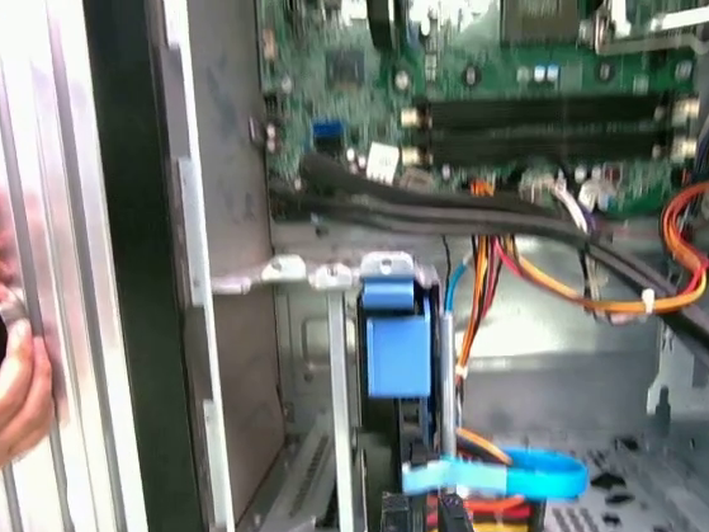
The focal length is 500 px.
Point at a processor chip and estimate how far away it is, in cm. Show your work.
Position in the image: (528, 19)
Edge pixels: (501, 22), (578, 22)
Span in the image = 578 − 501 = 77 px
Real span ≈ 4.3 cm
Distance = focal length × real span ÷ span in the image = 500 × 4.3 ÷ 77 = 27.9 cm
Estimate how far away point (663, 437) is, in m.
0.326
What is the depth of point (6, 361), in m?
0.314
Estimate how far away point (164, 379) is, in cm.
15.6
